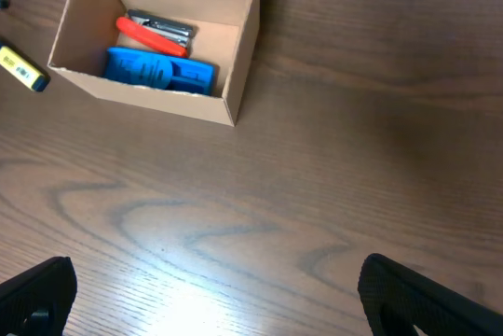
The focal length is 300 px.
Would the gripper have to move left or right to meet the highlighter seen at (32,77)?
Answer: left
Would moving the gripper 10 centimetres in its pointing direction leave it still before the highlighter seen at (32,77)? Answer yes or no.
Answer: yes
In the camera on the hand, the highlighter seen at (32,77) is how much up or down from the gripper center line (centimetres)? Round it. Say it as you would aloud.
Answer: up one centimetre
